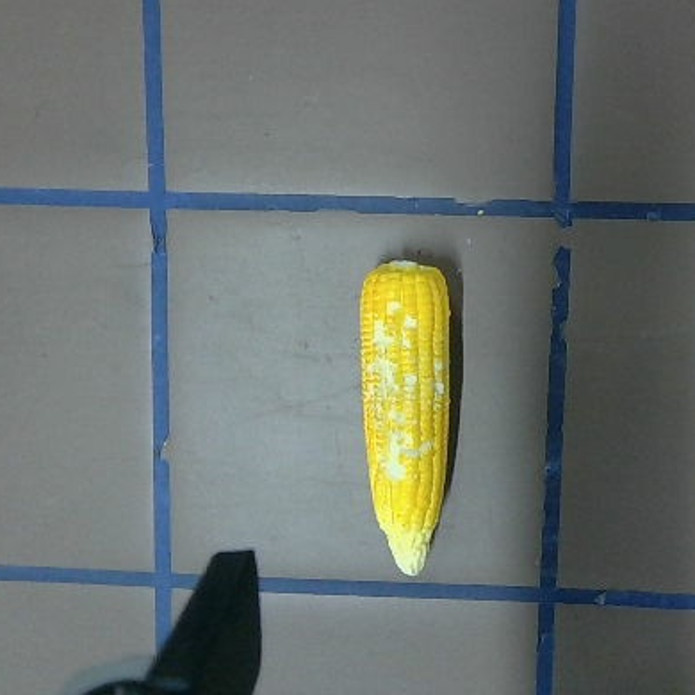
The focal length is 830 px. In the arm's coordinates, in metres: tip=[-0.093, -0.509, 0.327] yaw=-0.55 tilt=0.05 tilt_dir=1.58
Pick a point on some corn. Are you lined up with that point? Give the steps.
Corn: at (405, 310)
Spot straight below the gripper: (477, 312)
Gap right in the image ≈ -0.044 m
Gap up in the image ≈ 0.008 m
Image right, in the arm's axes = (cos(yaw), sin(yaw)) = (cos(-0.55), sin(-0.55)) = (0.853, -0.523)
Image up, in the arm's axes = (-sin(yaw), cos(yaw)) = (0.523, 0.853)
Move = gap right × image right + gap up × image up = -0.044 × (0.853, -0.523) + 0.008 × (0.523, 0.853) = (-0.033, 0.030) m
Target = tip + move = (-0.093, -0.509) + (-0.033, 0.030) = (-0.126, -0.479) m
Length of the move = √((-0.033)² + 0.030²) = 0.045 m
Lined up (within 0.02 m)? 0.045 ≥ 0.02, so no
